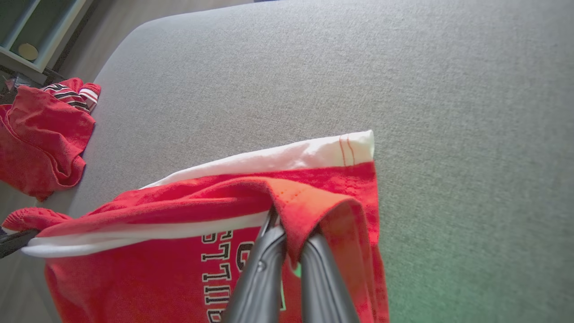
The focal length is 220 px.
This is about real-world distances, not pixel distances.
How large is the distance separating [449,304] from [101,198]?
1.086ft

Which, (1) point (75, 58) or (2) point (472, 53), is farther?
(1) point (75, 58)

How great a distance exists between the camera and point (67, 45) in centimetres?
147.4

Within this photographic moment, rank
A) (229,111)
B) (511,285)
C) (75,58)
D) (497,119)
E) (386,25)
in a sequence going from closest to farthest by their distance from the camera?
(511,285) < (497,119) < (386,25) < (229,111) < (75,58)

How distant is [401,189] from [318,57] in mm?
134

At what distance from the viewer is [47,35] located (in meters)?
1.293

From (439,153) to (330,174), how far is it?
2.43 inches

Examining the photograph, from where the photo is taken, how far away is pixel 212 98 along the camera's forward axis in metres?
0.224

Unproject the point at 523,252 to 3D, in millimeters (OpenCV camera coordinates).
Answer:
(107, 33, 95)

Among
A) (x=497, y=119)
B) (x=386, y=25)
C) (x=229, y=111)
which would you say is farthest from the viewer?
(x=229, y=111)

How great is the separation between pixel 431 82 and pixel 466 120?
0.113 ft

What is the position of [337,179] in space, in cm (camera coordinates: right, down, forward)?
(3.0, 0.0, 13.3)

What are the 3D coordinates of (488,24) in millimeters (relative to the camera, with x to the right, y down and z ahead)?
(131, -101, 135)

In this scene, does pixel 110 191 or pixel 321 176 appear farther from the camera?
pixel 110 191

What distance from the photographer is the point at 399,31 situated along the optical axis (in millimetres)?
165

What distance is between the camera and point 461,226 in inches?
4.29

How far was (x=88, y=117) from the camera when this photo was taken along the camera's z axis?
0.292 m

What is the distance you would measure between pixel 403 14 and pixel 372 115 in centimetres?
9.4

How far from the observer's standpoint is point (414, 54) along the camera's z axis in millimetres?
151

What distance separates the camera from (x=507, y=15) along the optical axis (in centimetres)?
13.3

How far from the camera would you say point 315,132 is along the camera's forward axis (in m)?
0.167

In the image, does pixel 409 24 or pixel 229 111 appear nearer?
pixel 409 24
